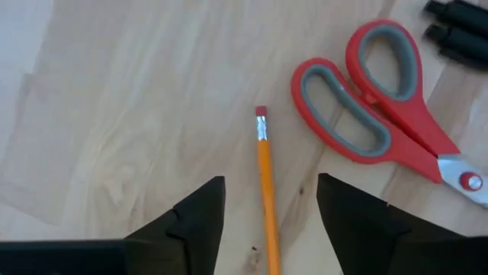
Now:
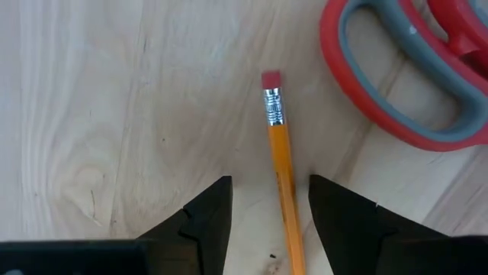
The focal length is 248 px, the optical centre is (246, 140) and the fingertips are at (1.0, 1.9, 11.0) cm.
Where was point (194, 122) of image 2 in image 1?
[209, 136]
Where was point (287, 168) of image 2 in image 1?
[268, 171]
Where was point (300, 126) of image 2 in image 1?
[278, 143]
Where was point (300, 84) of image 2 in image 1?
[279, 116]
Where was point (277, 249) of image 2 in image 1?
[258, 242]
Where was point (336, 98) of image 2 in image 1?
[302, 126]
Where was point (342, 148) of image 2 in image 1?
[307, 160]
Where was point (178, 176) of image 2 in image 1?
[191, 175]
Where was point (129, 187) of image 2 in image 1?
[152, 182]
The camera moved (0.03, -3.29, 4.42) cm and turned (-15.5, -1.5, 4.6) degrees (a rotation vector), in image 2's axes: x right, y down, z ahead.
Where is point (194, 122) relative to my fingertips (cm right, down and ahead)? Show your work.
In image 1: (209, 136)
Lens distortion: small
With the camera's turn undone = (209, 136) rotated by (15.5, 1.5, -4.6) degrees = (211, 70)
Parallax in y = 70 - 122 = -52 px
Pixels from centre = 70 - 140 = -70 px
Depth = (focal length * move down - pixels from centre * move ahead) / parallax = (248 * (-3.29) - (-70) * 4.42) / (-52) = (-815.92 - (-309.4)) / (-52) = -506.52 / (-52) = 9.7 cm
Right of the camera = (x - centre x) * depth / focal length = (194 - 246) * 9.7 / 248 = -2.0 cm
Down from the camera = (y - centre y) * depth / focal length = (122 - 140) * 9.7 / 248 = -0.7 cm
Offset = (right, down, depth) - fingertips = (-2.0, -0.7, 9.7) - (1.0, 1.9, 11.0) = (-3.0, -2.6, -1.3) cm
Between the fingers? no
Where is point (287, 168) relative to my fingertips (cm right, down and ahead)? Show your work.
In image 1: (268, 171)
Lens distortion: small
With the camera's turn undone = (268, 171) rotated by (15.5, 1.5, -4.6) degrees = (274, 101)
Parallax in y = 101 - 168 = -67 px
Pixels from centre = 101 - 140 = -39 px
Depth = (focal length * move down - pixels from centre * move ahead) / parallax = (248 * (-3.29) - (-39) * 4.42) / (-67) = (-815.92 - (-172.38)) / (-67) = -643.54 / (-67) = 9.6 cm
Right of the camera = (x - centre x) * depth / focal length = (287 - 246) * 9.6 / 248 = 1.6 cm
Down from the camera = (y - centre y) * depth / focal length = (168 - 140) * 9.6 / 248 = 1.1 cm
Offset = (right, down, depth) - fingertips = (1.6, 1.1, 9.6) - (1.0, 1.9, 11.0) = (0.6, -0.8, -1.4) cm
Between the fingers? maybe
